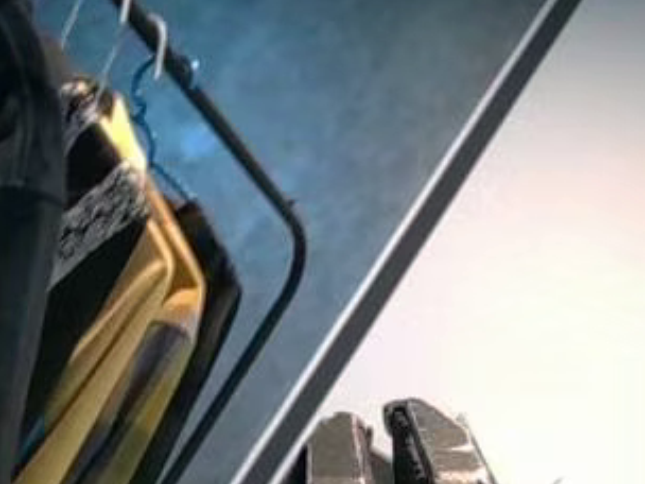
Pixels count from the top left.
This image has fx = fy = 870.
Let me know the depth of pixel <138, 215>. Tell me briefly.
From where the picture was taken, pixel <138, 215> is about 49.6 centimeters away.
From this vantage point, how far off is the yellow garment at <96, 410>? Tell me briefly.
Relative to the camera, the yellow garment at <96, 410> sits at a depth of 51.9 centimeters.
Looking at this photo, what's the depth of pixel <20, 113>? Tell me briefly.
Pixel <20, 113> appears at a camera distance of 42.6 centimeters.
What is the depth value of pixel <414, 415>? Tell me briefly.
Pixel <414, 415> appears at a camera distance of 10.1 centimeters.
